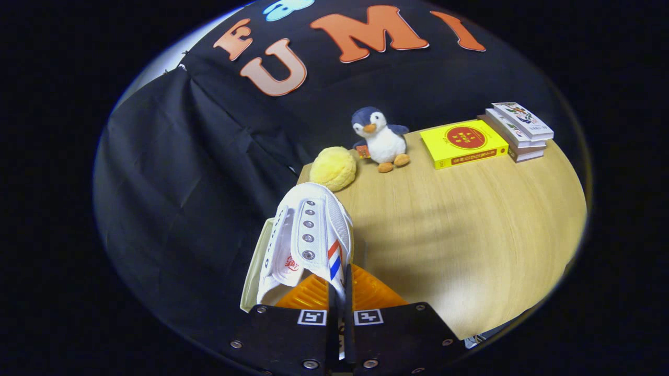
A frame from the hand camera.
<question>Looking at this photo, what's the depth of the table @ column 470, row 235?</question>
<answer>11.1 inches</answer>
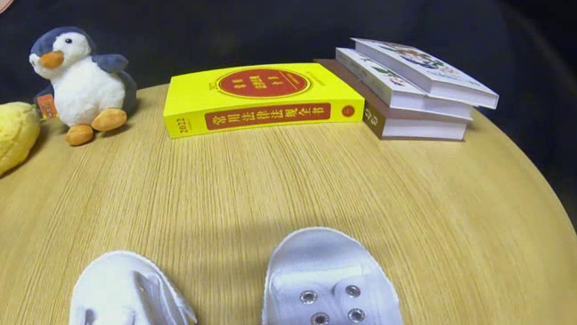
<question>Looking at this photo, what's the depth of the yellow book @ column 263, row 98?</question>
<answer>14.9 inches</answer>
